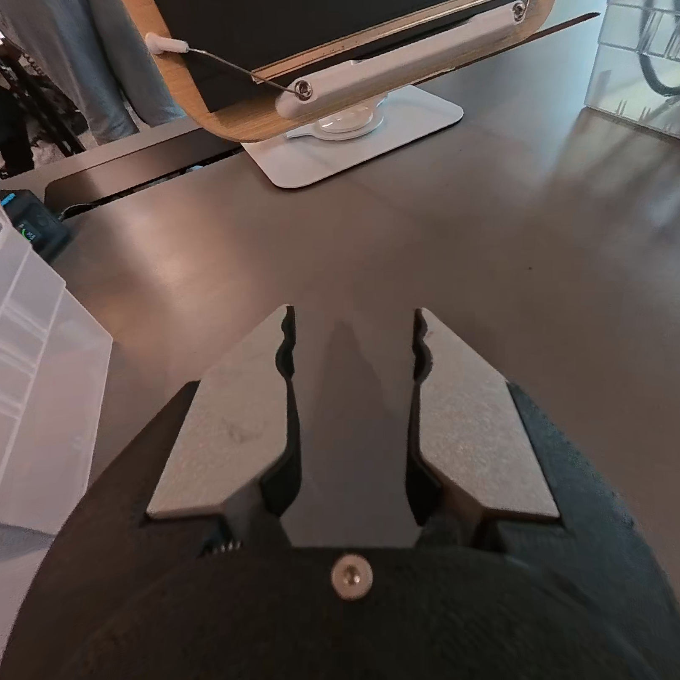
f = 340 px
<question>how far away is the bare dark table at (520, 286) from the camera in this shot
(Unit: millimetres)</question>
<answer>about 218 millimetres</answer>
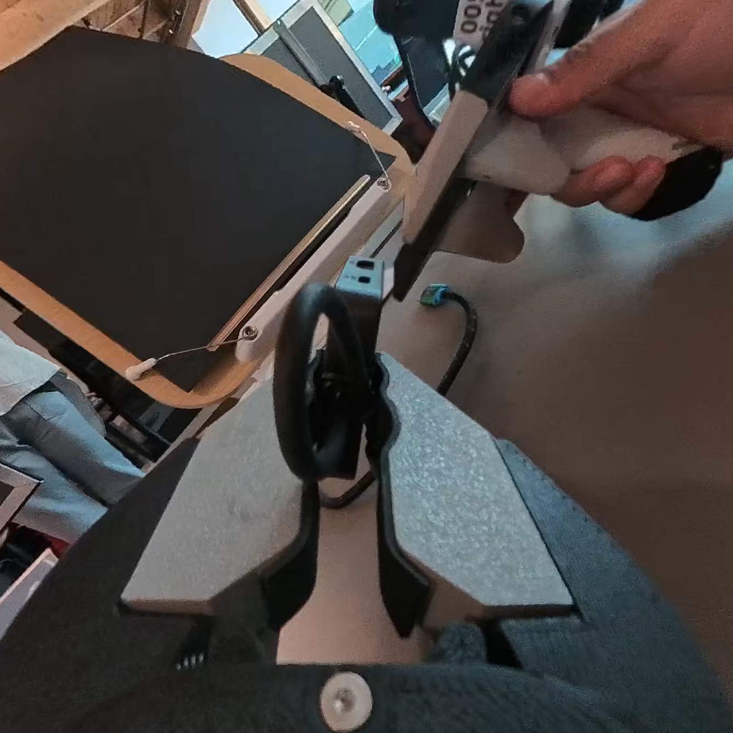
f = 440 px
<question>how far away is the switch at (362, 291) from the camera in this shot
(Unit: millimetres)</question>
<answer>about 119 millimetres</answer>
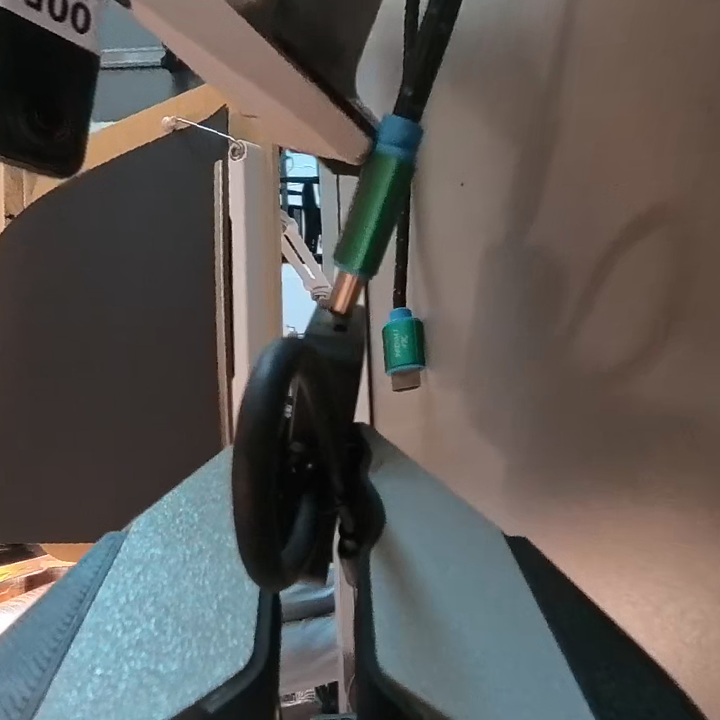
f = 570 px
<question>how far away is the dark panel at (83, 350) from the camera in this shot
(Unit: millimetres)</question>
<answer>about 443 millimetres</answer>
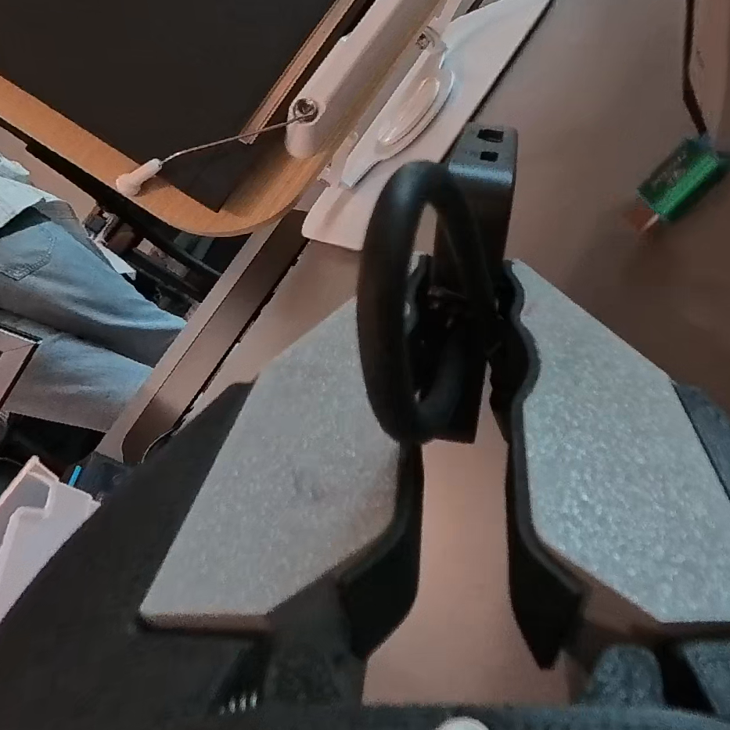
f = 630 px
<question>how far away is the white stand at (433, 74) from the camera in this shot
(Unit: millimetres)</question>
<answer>about 461 millimetres</answer>
